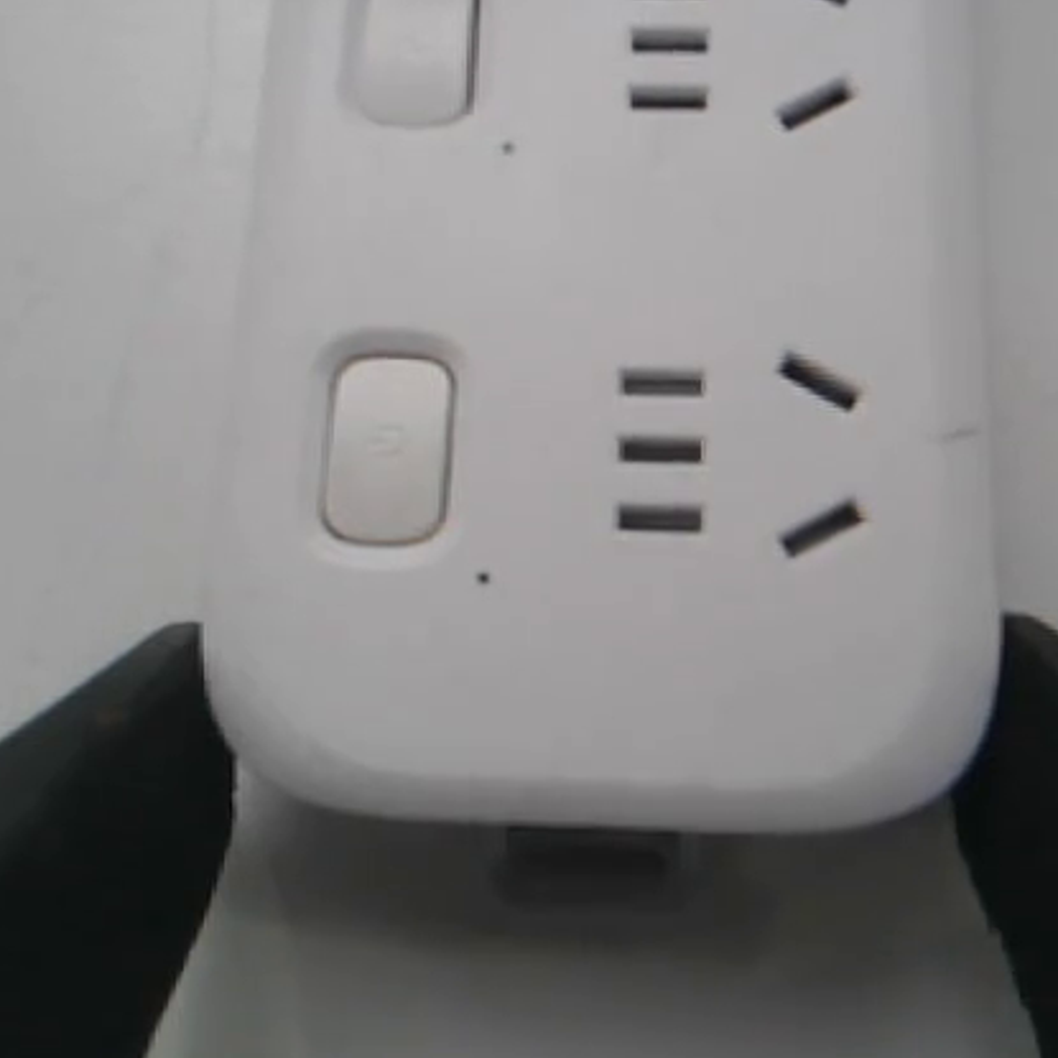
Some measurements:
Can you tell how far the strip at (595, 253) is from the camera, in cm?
approx. 10.5 centimeters
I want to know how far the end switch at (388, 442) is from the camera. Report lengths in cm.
approx. 10.2 centimeters
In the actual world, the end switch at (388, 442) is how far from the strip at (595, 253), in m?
approx. 0.023 meters
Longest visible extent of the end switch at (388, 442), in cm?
approx. 1.6 centimeters
